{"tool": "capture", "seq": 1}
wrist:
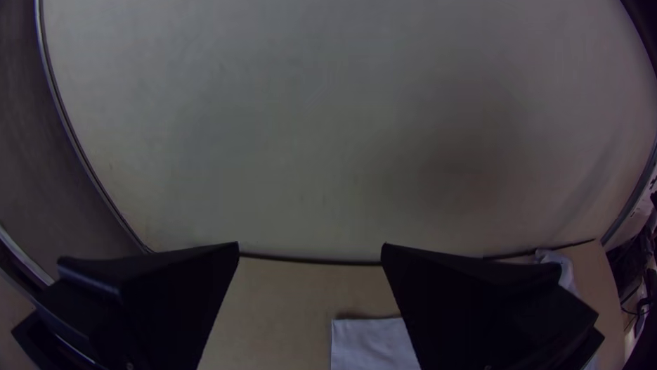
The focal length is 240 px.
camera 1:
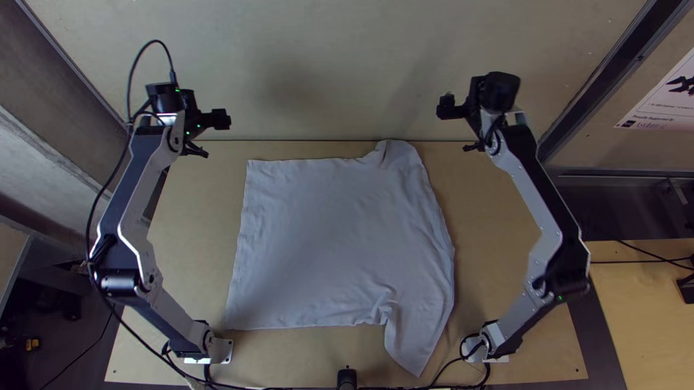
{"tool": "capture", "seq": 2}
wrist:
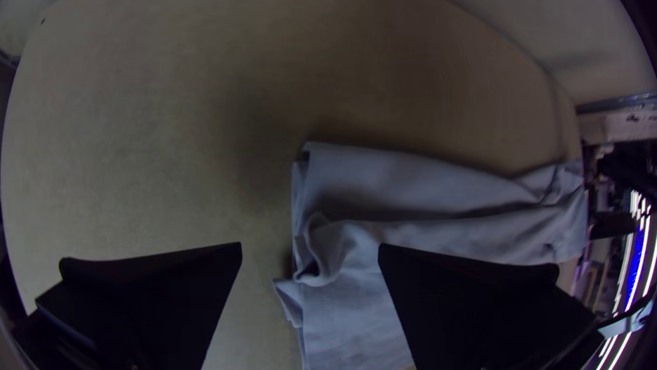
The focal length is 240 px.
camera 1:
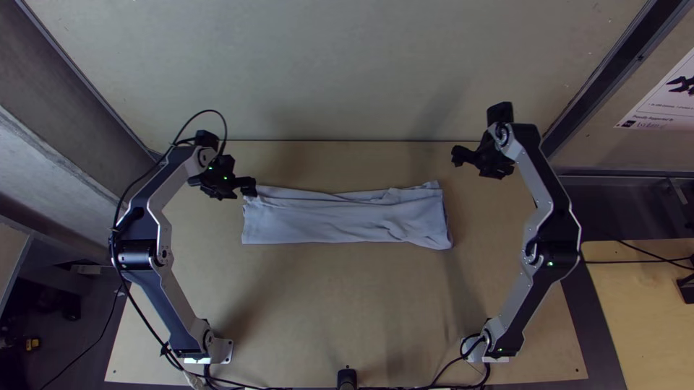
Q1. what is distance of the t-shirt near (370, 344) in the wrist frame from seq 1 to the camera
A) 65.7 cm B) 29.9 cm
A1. B)

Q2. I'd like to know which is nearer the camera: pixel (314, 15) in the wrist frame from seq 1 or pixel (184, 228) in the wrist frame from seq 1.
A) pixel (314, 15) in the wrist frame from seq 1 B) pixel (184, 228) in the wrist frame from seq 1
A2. A)

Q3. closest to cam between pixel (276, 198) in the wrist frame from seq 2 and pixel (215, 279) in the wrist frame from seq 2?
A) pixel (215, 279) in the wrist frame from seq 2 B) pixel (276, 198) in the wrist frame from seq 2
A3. A)

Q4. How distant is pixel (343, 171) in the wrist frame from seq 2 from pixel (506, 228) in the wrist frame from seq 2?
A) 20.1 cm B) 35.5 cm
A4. A)

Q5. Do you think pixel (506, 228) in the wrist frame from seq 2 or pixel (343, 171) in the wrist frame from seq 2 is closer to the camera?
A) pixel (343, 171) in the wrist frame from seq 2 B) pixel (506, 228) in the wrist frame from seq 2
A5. A)

